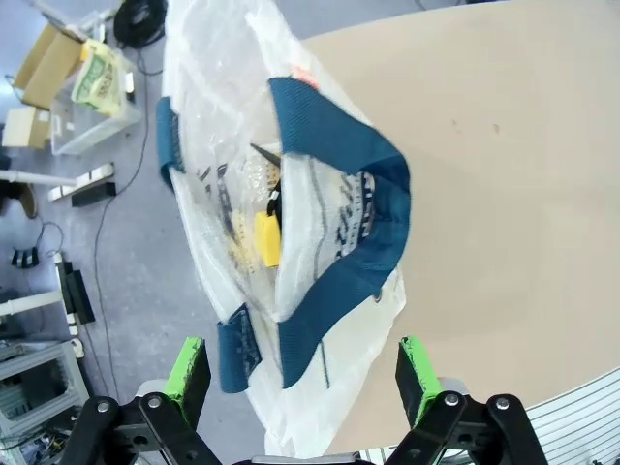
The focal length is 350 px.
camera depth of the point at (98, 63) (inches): 45
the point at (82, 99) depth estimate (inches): 44
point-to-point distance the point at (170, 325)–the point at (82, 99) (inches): 40
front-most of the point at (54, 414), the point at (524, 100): point at (524, 100)
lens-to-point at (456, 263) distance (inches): 17
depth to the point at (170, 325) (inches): 55
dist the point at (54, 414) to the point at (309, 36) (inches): 85
